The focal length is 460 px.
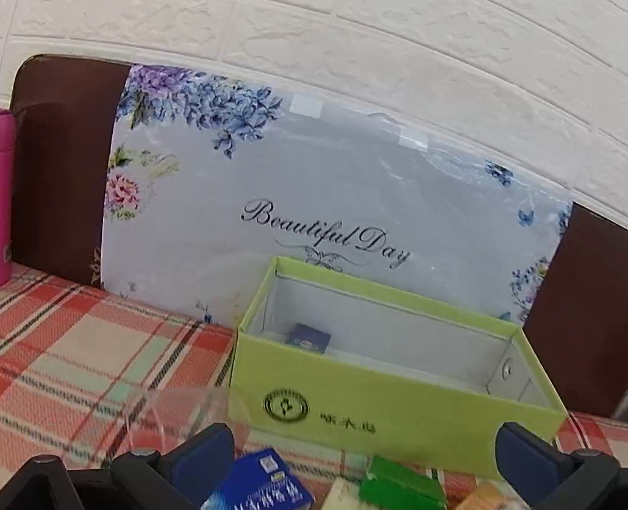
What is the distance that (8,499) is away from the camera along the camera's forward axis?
0.07 meters

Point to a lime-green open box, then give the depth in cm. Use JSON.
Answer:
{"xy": [401, 411], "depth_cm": 32.5}

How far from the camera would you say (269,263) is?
0.47 meters

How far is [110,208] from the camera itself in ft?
1.50

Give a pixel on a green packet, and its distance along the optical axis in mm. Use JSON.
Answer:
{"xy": [402, 488], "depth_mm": 269}

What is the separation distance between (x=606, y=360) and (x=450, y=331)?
8.88 inches

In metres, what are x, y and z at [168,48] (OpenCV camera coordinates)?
(-0.156, -0.220, 0.426)

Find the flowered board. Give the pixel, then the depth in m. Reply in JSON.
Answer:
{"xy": [310, 210], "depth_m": 0.447}

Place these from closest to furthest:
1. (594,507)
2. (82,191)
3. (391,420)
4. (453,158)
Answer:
(594,507), (391,420), (453,158), (82,191)

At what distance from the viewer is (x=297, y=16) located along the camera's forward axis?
16.12 inches

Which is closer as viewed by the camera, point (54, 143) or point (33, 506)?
point (33, 506)

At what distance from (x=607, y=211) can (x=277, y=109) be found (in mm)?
380

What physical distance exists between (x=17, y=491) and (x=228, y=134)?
1.290ft

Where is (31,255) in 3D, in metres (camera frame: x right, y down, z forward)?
(-0.354, -0.012, 0.487)

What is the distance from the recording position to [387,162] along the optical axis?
427 mm

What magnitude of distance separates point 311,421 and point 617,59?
1.609 ft

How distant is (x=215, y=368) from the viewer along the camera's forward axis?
0.41 metres

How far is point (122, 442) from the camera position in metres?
0.29

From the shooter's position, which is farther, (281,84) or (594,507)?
(281,84)

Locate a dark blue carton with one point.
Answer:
(310,338)

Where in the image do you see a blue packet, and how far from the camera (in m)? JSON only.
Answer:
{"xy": [258, 493], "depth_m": 0.269}

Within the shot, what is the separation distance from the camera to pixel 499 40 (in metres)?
0.40
